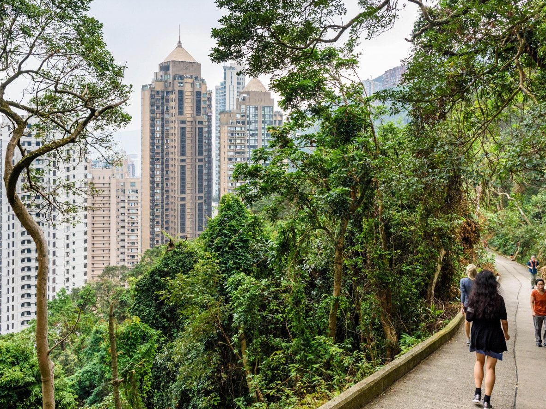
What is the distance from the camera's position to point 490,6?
17.1ft

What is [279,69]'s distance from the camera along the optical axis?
820cm

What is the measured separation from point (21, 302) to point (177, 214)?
2143 cm

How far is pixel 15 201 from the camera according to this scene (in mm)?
7514

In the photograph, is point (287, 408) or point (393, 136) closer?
point (287, 408)

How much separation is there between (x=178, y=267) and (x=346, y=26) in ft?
34.7

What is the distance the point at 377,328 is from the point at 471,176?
4538 millimetres

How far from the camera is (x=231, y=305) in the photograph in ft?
32.8

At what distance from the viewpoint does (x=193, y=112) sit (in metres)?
58.0

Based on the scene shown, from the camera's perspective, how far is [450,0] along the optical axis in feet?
25.1

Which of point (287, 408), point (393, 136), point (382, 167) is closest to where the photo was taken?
point (287, 408)

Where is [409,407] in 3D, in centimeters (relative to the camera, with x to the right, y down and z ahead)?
(143, 212, 424)

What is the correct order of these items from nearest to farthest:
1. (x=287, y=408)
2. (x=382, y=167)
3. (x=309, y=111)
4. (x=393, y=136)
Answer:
(x=287, y=408) → (x=382, y=167) → (x=309, y=111) → (x=393, y=136)

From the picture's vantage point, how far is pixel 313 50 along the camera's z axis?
7.57 meters

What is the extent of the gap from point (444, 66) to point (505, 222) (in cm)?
1174

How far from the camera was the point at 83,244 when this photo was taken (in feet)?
174

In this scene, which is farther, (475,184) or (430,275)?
(430,275)

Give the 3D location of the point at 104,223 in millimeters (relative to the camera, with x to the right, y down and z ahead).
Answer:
(-26188, 2985, 63148)

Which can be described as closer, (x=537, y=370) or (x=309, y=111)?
(x=537, y=370)

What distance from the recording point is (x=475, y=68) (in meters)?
5.86

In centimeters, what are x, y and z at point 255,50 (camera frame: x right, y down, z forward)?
(-32, -286, 749)

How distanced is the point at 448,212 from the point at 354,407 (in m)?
5.58

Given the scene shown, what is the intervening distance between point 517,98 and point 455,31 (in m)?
3.19
